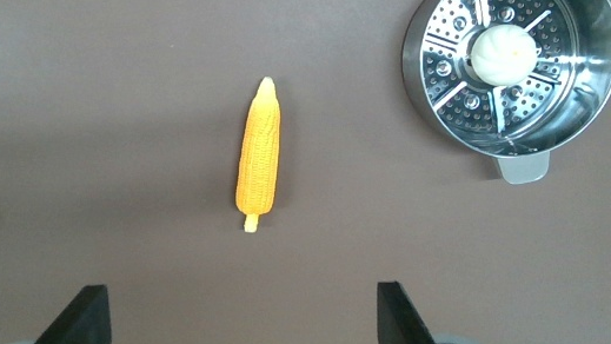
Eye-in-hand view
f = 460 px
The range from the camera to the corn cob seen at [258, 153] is 58.3 centimeters.
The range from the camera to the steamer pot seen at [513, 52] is 55.9 centimeters.
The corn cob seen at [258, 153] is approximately 5.0 centimeters in width.
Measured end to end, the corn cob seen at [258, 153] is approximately 21.1 centimeters.
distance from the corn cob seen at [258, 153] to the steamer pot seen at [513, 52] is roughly 34.1 centimeters
